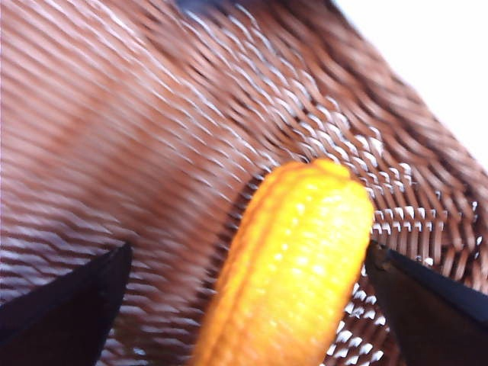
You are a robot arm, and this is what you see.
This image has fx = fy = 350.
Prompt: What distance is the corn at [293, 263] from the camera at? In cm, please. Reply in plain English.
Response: The camera depth at the corn at [293, 263] is 8.7 cm.

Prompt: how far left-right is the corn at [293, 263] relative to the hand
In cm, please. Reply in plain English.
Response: The lateral offset of the corn at [293, 263] from the gripper fingertips is 1.1 cm to the right.

